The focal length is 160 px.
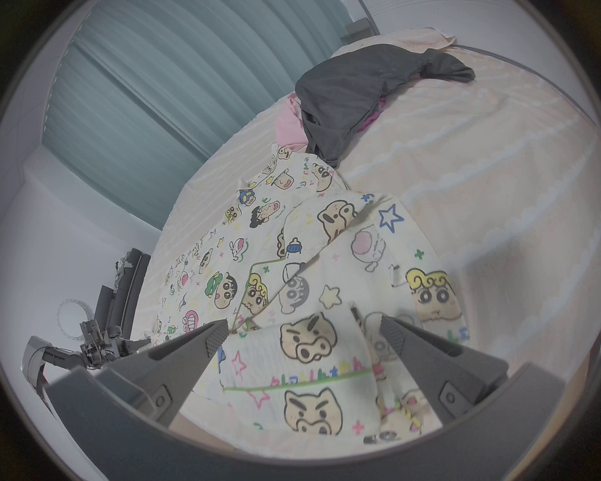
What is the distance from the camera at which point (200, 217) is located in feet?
1.55

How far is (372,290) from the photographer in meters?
0.12

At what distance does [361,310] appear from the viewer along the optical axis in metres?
0.12

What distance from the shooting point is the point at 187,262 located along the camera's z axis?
1.177ft

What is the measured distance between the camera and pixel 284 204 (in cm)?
23.3

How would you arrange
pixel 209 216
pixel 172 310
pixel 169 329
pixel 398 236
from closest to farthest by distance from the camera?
1. pixel 398 236
2. pixel 169 329
3. pixel 172 310
4. pixel 209 216

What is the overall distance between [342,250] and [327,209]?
0.149ft

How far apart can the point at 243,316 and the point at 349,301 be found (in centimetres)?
12.8

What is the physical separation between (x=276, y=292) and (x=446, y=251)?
17.0 cm

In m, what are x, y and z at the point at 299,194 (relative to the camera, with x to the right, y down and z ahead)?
(0.000, -0.066, 0.225)

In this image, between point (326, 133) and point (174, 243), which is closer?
point (326, 133)

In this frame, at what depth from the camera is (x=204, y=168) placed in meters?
0.98

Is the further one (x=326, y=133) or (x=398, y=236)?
(x=326, y=133)

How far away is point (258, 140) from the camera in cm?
53.0

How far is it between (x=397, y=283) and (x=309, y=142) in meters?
0.26

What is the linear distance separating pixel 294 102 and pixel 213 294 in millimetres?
414

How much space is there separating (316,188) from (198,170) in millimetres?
1356

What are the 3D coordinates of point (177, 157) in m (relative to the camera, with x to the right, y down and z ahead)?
(-1.200, -0.812, 1.234)

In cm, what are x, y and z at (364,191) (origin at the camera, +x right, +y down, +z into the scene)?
(7.6, -5.8, 17.7)

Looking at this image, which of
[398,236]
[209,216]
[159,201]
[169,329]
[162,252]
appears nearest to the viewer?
[398,236]

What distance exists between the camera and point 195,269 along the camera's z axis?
0.32m

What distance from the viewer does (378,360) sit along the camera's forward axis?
0.09m

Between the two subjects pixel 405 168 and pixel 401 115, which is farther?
pixel 401 115
